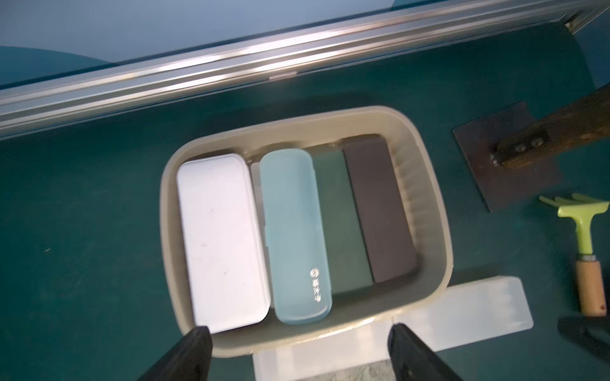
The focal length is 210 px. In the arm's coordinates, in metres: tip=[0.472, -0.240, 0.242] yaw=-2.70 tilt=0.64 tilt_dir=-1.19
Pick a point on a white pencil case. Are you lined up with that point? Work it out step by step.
White pencil case: at (220, 240)
Going straight down, the gripper lands at: (295, 264)
Offset right in the picture ≈ -0.091 m
Offset up in the picture ≈ 0.029 m
Picture right, in the arm's axes = (cos(yaw), sin(yaw)) = (cos(-2.70), sin(-2.70)) = (-0.904, -0.427)
Picture up, in the arm's axes = (-sin(yaw), cos(yaw)) = (0.427, -0.904)
Move = offset right × picture right + offset up × picture up = -0.091 × (-0.904, -0.427) + 0.029 × (0.427, -0.904) = (0.095, 0.013) m
Target = tip + move = (0.472, -0.240) + (0.095, 0.013) = (0.567, -0.227) m
Length of the move = √(0.095² + 0.013²) = 0.096 m
Lined up (within 0.02 m)? 0.096 ≥ 0.02, so no
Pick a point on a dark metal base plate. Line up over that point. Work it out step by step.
Dark metal base plate: at (504, 155)
Going straight down, the gripper lands at: (295, 264)
Offset right in the picture ≈ 0.330 m
Offset up in the picture ≈ 0.151 m
Picture right, in the arm's axes = (cos(yaw), sin(yaw)) = (cos(-2.70), sin(-2.70)) = (-0.904, -0.427)
Picture up, in the arm's axes = (-sin(yaw), cos(yaw)) = (0.427, -0.904)
Move = offset right × picture right + offset up × picture up = 0.330 × (-0.904, -0.427) + 0.151 × (0.427, -0.904) = (-0.234, -0.277) m
Target = tip + move = (0.472, -0.240) + (-0.234, -0.277) = (0.238, -0.517) m
Length of the move = √((-0.234)² + (-0.277)²) = 0.363 m
Lined up before the move (within 0.02 m)? 0.363 ≥ 0.02, so no
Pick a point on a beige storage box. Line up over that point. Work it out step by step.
Beige storage box: at (438, 211)
Going straight down, the gripper lands at: (295, 264)
Offset right in the picture ≈ 0.183 m
Offset up in the picture ≈ 0.063 m
Picture right, in the arm's axes = (cos(yaw), sin(yaw)) = (cos(-2.70), sin(-2.70)) = (-0.904, -0.427)
Picture up, in the arm's axes = (-sin(yaw), cos(yaw)) = (0.427, -0.904)
Move = offset right × picture right + offset up × picture up = 0.183 × (-0.904, -0.427) + 0.063 × (0.427, -0.904) = (-0.139, -0.135) m
Target = tip + move = (0.472, -0.240) + (-0.139, -0.135) = (0.333, -0.375) m
Length of the move = √((-0.139)² + (-0.135)²) = 0.194 m
Lined up before the move (within 0.02 m)? 0.194 ≥ 0.02, so no
